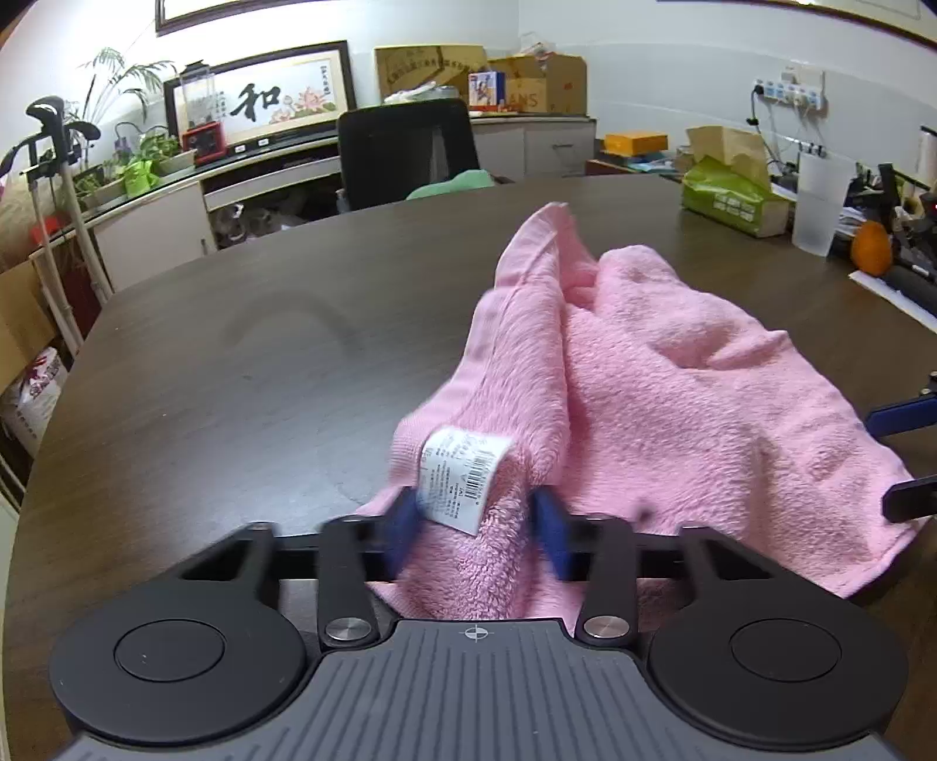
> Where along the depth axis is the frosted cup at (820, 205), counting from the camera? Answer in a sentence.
The frosted cup at (820, 205) lies at roughly 41.0 cm from the camera.
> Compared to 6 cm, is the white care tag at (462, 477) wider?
no
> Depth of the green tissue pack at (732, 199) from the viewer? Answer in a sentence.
In camera coordinates, the green tissue pack at (732, 199) has a depth of 47.7 cm.
